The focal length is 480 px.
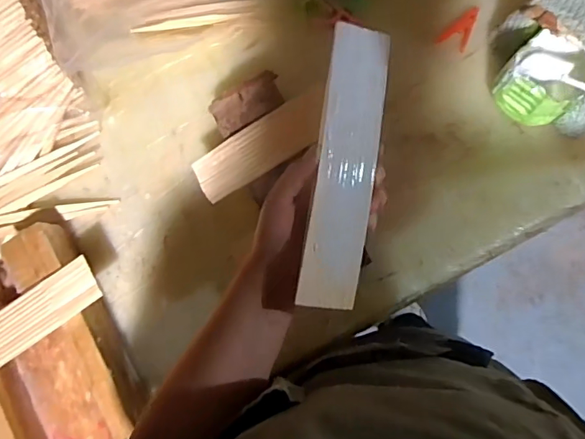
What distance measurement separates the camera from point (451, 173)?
568 mm

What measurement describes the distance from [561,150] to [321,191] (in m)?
0.325

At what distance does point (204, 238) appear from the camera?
59.8 cm

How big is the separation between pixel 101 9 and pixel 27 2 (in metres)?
0.090

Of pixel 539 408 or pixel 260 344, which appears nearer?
pixel 539 408

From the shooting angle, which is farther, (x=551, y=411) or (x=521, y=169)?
(x=521, y=169)

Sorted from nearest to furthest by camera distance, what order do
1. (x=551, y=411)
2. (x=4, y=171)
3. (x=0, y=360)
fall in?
(x=551, y=411)
(x=0, y=360)
(x=4, y=171)

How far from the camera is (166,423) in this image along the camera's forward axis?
1.240 feet

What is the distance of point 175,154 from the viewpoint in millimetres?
614

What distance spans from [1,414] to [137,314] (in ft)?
0.619

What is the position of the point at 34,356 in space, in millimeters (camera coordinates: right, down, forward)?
(-332, 176, 597)

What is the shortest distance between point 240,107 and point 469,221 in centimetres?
29.3

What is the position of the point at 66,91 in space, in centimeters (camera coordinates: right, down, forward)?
(-28.9, -16.4, 60.1)

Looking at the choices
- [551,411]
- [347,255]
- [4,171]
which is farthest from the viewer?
[4,171]

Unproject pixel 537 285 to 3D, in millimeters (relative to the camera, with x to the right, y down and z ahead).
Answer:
(640, 173, 1292)

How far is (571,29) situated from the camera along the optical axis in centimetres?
47.0

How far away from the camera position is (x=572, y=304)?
1271 millimetres

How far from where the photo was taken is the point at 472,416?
10.64 inches

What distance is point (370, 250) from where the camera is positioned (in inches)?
22.04

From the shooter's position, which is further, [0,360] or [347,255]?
[0,360]

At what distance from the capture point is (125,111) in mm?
620

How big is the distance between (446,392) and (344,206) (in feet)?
0.533

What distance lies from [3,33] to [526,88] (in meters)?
0.600
